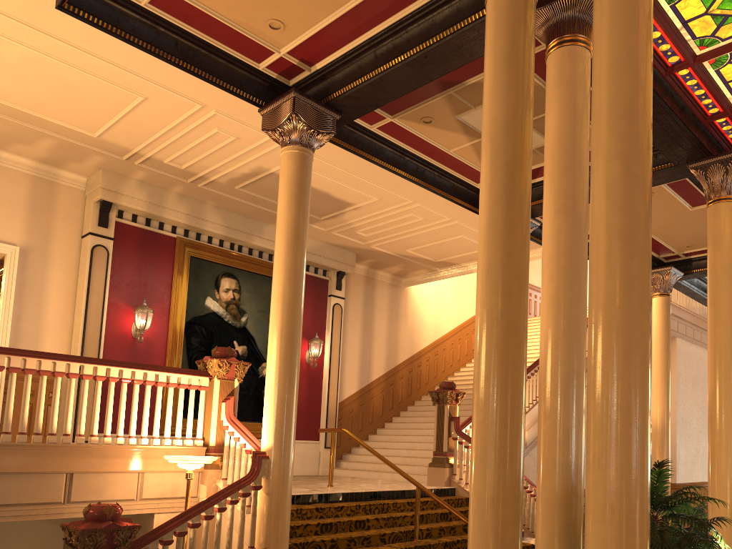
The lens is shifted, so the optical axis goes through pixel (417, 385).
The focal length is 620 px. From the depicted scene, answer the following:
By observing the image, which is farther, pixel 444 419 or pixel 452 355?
pixel 452 355

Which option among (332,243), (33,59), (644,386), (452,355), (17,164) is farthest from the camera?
(452,355)

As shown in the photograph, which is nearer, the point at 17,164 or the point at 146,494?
the point at 146,494

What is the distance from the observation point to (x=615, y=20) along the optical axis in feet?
12.0

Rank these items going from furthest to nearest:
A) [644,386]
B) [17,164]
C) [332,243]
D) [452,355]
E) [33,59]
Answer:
1. [452,355]
2. [332,243]
3. [17,164]
4. [33,59]
5. [644,386]

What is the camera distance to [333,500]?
836 centimetres

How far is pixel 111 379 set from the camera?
652cm

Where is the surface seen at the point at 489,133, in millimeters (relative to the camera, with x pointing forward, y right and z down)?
(4208, 480, -1706)

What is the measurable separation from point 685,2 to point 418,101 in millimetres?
2950

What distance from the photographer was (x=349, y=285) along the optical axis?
14.1 metres

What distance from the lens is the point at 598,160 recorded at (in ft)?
11.9

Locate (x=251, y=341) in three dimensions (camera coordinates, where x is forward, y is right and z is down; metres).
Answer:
(11.90, -3.13, -0.84)

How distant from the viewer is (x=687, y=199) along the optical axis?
9.86 meters

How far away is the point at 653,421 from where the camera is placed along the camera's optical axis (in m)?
12.3

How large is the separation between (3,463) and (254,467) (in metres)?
2.25

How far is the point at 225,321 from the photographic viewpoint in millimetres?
11501

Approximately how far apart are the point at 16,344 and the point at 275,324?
5.16 metres

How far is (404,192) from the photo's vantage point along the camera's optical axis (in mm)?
10200

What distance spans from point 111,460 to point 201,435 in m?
1.04

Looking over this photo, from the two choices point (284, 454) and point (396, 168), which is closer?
point (284, 454)

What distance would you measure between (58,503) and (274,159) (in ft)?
18.3

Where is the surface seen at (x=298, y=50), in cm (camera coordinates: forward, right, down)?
(641, -125, -345)

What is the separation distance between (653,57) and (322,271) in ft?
27.4
